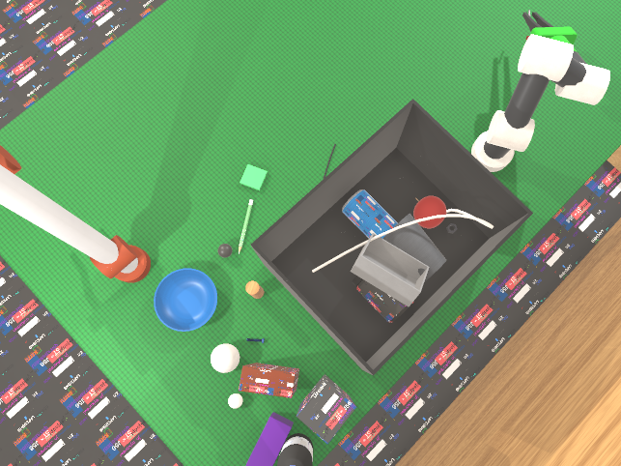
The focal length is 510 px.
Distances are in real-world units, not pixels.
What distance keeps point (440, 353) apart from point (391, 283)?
100.3cm

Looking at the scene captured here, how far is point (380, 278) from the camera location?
0.909 m

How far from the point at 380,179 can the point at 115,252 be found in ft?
1.839

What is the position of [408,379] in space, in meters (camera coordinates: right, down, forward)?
(0.342, 0.510, 1.778)

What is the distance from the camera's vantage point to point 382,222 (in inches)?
41.21

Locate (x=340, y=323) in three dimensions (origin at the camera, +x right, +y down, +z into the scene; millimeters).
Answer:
(63, 188, 1069)

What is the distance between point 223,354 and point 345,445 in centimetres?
91.8

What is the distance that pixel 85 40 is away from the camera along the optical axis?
2.085 m

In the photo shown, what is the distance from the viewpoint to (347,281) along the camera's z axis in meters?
1.088

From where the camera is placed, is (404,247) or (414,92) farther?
(414,92)

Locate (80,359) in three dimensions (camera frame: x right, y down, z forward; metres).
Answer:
(-0.786, 0.433, 1.817)

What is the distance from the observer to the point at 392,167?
114.1 cm

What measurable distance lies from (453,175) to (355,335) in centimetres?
38.4

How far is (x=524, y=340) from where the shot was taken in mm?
1648

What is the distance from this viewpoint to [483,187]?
956 mm

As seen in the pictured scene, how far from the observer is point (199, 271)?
1071 mm

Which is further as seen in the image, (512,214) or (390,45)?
(390,45)

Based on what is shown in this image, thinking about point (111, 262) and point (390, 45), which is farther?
point (390, 45)

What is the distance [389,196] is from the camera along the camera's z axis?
1.127 m

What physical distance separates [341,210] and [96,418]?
4.007ft

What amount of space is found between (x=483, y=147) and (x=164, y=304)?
0.758 meters
